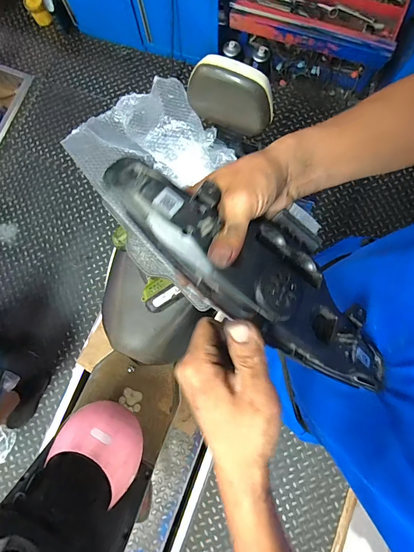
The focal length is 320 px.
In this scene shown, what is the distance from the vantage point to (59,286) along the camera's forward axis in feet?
5.149

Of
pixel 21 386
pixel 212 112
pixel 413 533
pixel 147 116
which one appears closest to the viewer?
pixel 413 533

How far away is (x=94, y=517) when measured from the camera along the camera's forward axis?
88.2 cm

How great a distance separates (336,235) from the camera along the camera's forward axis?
63.2cm

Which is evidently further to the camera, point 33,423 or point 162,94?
point 33,423

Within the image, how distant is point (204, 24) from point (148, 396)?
1641 millimetres

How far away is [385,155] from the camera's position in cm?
33.6

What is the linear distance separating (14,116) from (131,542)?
6.930 feet

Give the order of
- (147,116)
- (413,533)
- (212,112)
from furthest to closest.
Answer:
(147,116), (212,112), (413,533)

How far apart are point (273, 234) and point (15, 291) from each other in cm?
160.7

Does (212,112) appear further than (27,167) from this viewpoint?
No

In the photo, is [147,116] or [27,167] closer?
[147,116]

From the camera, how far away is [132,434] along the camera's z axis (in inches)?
33.51

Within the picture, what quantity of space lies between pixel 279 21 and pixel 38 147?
1295 millimetres

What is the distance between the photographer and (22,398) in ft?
4.757

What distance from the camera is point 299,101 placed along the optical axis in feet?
5.528

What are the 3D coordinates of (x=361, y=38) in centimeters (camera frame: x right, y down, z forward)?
(49.6, -77.0, 100.0)

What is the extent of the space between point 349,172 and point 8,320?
1.665 metres

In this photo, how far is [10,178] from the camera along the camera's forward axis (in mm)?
1602

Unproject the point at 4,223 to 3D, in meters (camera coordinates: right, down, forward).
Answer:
(-1.036, -0.274, 1.584)

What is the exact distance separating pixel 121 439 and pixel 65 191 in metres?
1.284

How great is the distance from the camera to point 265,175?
0.270m

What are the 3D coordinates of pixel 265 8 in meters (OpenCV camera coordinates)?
(0.196, -0.899, 1.018)
